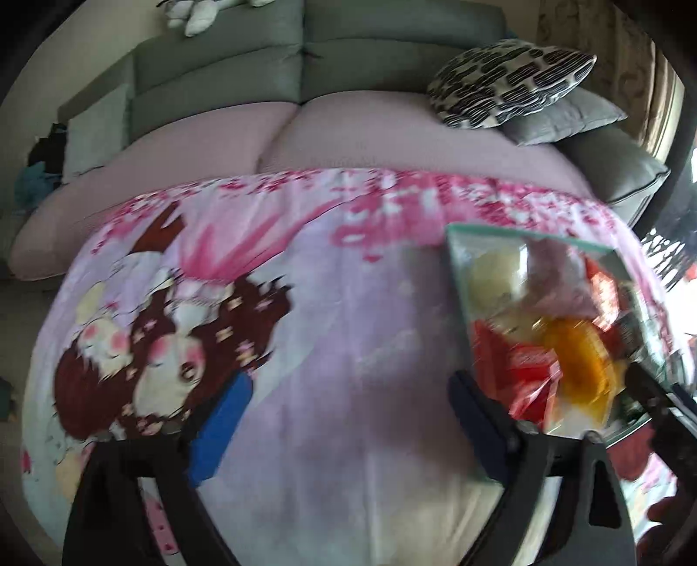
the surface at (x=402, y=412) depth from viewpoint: 17.5 cm
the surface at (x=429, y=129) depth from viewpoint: 41.9 cm
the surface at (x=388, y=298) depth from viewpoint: 22.9 cm
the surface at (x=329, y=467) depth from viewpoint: 15.5 cm
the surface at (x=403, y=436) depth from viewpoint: 16.6 cm
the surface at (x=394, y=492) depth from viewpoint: 14.3 cm
